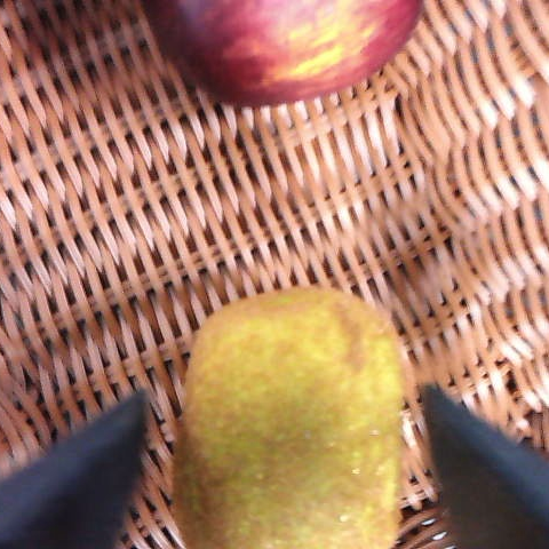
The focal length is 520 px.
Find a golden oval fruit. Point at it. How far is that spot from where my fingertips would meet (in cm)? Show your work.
Where the fingertips would meet: pixel (290, 400), depth ≈ 12.3 cm
Golden oval fruit: pixel (289, 418), depth ≈ 10.1 cm
Forward = object depth - fingertip depth = 10.1 - 12.3 = -2.2 cm
Right of the fingertips ≈ 0.0 cm
Down from the fingertips ≈ -0.2 cm
Total distance = √(forward² + right² + down²) = √((-2.2)² + 0.0² + (-0.2)²) = 2.2 cm
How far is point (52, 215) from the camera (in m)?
0.149
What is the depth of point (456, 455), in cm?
9.9
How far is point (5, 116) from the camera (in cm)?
14.8
